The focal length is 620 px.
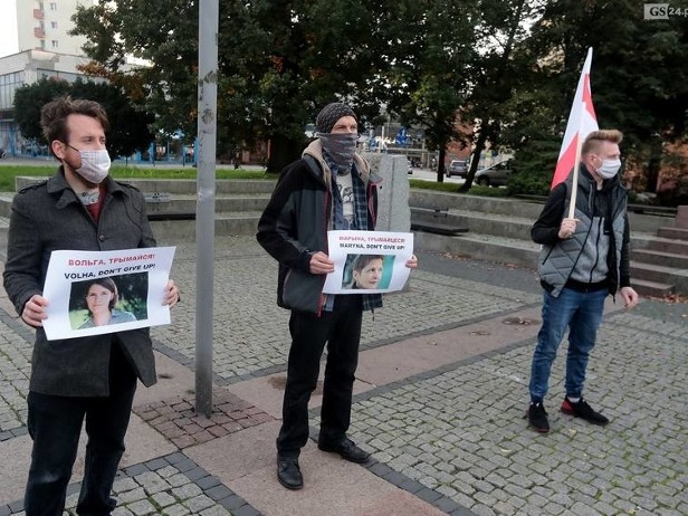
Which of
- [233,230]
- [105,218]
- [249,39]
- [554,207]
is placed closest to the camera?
[105,218]

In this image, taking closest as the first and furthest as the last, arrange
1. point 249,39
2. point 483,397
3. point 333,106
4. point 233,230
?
1. point 333,106
2. point 483,397
3. point 233,230
4. point 249,39

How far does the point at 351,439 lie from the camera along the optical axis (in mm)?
4247

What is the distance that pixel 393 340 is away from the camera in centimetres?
664

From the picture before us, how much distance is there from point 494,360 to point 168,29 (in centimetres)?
1408

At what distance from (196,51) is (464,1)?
22.9 ft

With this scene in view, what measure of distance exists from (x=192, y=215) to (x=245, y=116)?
5.04 m

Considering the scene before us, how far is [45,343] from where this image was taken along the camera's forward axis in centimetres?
253

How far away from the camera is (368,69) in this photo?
57.7 ft

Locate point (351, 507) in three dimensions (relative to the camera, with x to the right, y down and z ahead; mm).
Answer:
(40, 1377, 3399)

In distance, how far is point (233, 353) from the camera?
233 inches

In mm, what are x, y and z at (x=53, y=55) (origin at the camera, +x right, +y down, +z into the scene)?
(-28832, -20086, 60853)

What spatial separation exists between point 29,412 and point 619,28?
14.2m

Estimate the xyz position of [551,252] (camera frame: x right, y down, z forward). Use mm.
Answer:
(1499, -36, 4472)

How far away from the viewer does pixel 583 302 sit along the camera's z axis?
4.49 m

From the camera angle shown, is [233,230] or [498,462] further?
[233,230]

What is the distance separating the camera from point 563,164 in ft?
14.7

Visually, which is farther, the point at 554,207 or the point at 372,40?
the point at 372,40

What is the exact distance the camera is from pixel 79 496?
9.85 ft

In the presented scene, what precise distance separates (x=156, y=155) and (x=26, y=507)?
6229 centimetres

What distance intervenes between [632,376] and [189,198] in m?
10.8

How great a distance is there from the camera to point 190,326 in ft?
22.1

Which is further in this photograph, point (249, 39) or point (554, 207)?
point (249, 39)
